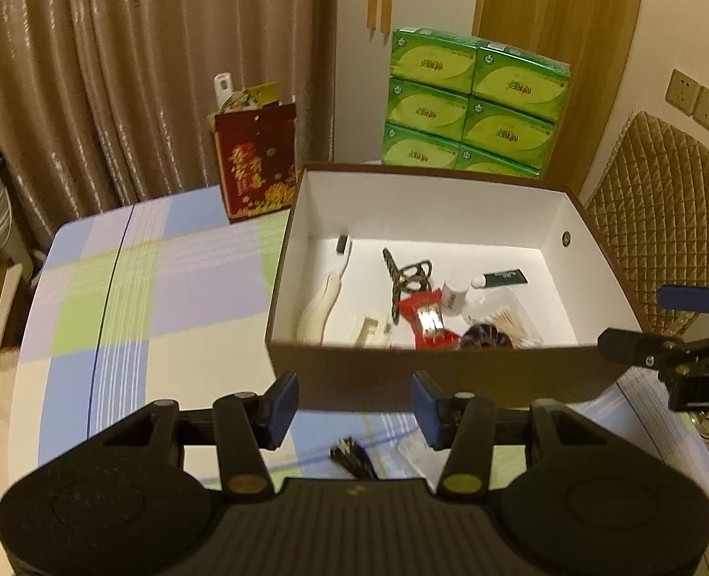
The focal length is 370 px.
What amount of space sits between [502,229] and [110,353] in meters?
0.522

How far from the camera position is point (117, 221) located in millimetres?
510

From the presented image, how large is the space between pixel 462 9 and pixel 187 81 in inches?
40.47

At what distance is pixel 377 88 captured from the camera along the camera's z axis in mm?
966

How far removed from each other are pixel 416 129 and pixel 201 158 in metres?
1.093

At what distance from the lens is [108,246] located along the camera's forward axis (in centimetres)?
47.1

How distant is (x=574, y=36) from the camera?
540 millimetres

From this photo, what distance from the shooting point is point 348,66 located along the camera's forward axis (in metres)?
1.080

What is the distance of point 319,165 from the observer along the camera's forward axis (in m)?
0.412

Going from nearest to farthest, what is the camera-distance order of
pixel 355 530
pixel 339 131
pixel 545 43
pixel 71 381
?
pixel 355 530, pixel 71 381, pixel 545 43, pixel 339 131

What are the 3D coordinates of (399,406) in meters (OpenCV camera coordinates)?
(0.041, 0.108, 0.323)

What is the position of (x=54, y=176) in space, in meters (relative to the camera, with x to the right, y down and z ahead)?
(-1.167, -0.436, 1.027)

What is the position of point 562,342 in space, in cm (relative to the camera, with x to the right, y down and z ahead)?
(25.0, 6.4, 39.0)

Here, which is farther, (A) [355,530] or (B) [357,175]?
(B) [357,175]

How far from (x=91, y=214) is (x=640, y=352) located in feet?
5.495

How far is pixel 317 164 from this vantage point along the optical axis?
41.2 centimetres

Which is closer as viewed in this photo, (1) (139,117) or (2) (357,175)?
(2) (357,175)

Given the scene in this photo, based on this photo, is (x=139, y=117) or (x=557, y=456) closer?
(x=557, y=456)

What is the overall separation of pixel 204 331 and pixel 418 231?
11.68 inches

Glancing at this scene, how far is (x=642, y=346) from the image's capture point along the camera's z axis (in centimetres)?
19.5

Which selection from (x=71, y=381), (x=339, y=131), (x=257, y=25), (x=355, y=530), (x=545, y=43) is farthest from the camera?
(x=339, y=131)

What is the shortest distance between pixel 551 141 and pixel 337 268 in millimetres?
363

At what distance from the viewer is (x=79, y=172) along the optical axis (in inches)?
42.55
